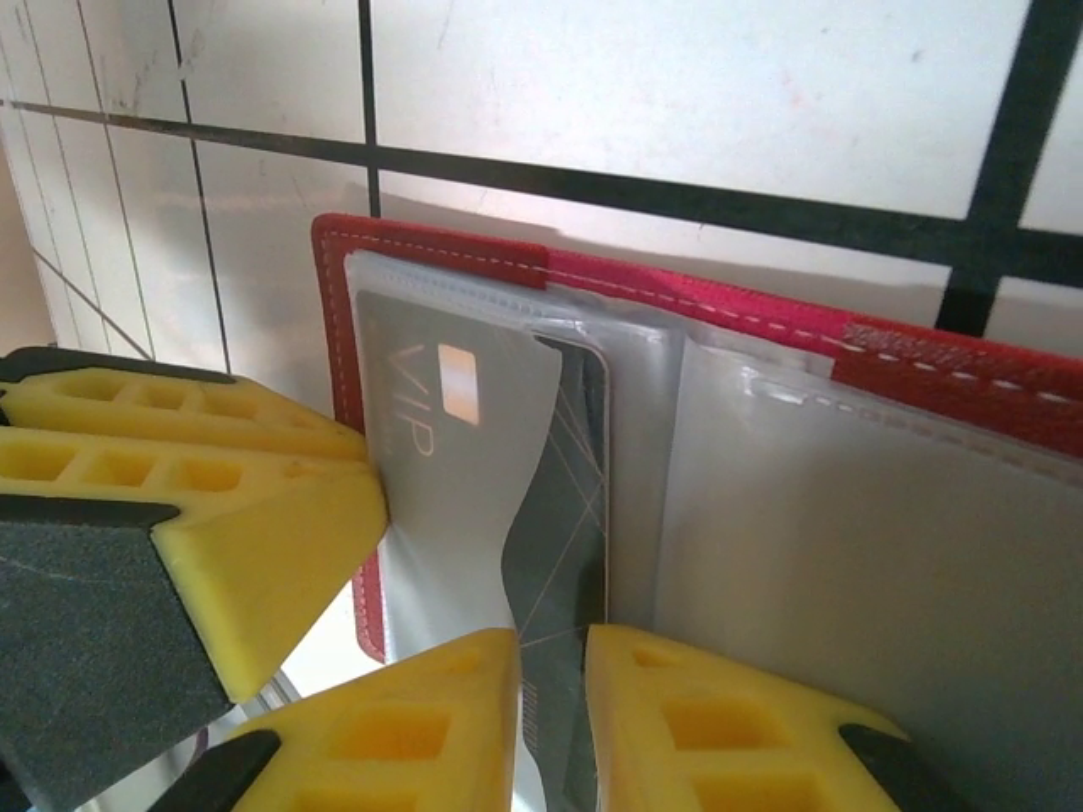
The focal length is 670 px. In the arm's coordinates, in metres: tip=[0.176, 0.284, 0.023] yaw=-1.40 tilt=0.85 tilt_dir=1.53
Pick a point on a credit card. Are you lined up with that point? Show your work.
Credit card: at (567, 508)
Where the gripper would land if lowered straight down: (584, 642)
Error right in the image ≈ -0.003 m
Error up in the image ≈ 0.020 m
Image right, in the arm's axes = (cos(yaw), sin(yaw)) = (cos(-1.40), sin(-1.40)) = (0.170, -0.985)
Image up, in the arm's axes = (-sin(yaw), cos(yaw)) = (0.985, 0.170)
Move = error right × image right + error up × image up = -0.003 × (0.170, -0.985) + 0.020 × (0.985, 0.170) = (0.019, 0.006) m
Goal = tip + move = (0.176, 0.284) + (0.019, 0.006) = (0.195, 0.290) m
Length of the move = √(0.019² + 0.006²) = 0.01992 m
Lined up (within 0.02 m)? 0.01992 < 0.02, so yes
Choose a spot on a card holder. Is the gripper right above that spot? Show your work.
Card holder: at (728, 305)
Where the gripper would land if lowered straight down: (584, 642)
Error right in the image ≈ 0.018 m
Error up in the image ≈ 0.050 m
Image right, in the arm's axes = (cos(yaw), sin(yaw)) = (cos(-1.40), sin(-1.40)) = (0.170, -0.985)
Image up, in the arm's axes = (-sin(yaw), cos(yaw)) = (0.985, 0.170)
Move = error right × image right + error up × image up = 0.018 × (0.170, -0.985) + 0.050 × (0.985, 0.170) = (0.052, -0.009) m
Goal = tip + move = (0.176, 0.284) + (0.052, -0.009) = (0.228, 0.275) m
Length of the move = √(0.052² + (-0.009)²) = 0.053 m
Lined up (within 0.02 m)? 0.053 ≥ 0.02, so no
